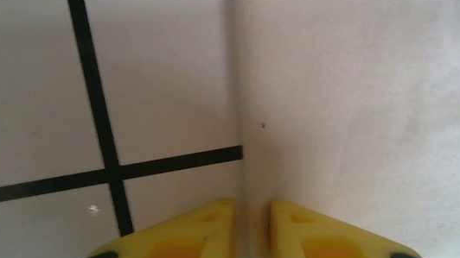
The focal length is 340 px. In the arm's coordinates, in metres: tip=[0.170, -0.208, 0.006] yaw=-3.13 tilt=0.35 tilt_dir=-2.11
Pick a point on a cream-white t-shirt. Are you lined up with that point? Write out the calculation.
Cream-white t-shirt: at (380, 56)
Going straight down, the gripper lands at: (253, 216)
Error right in the image ≈ 0.034 m
Error up in the image ≈ 0.044 m
Image right, in the arm's axes = (cos(yaw), sin(yaw)) = (cos(-3.13), sin(-3.13)) = (-1.000, -0.012)
Image up, in the arm's axes = (-sin(yaw), cos(yaw)) = (0.012, -1.000)
Move = error right × image right + error up × image up = 0.034 × (-1.000, -0.012) + 0.044 × (0.012, -1.000) = (-0.033, -0.044) m
New position = tip + move = (0.170, -0.208) + (-0.033, -0.044) = (0.137, -0.252) m
Distance to move = √((-0.033)² + (-0.044)²) = 0.055 m
Lined up (within 0.02 m)? 0.055 ≥ 0.02, so no
